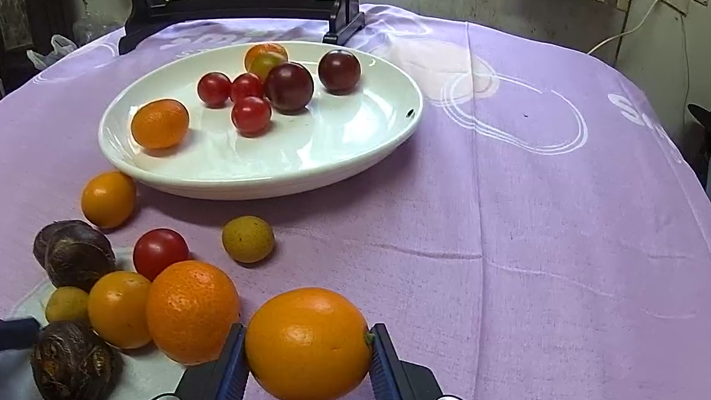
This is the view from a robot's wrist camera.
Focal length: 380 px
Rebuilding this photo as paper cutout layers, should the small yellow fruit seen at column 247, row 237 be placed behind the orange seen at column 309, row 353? yes
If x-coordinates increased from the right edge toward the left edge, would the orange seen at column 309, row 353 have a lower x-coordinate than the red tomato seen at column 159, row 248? yes
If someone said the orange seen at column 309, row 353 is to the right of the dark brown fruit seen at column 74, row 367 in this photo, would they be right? yes
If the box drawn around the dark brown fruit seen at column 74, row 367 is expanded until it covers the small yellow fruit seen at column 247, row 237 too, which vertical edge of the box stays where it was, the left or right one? left
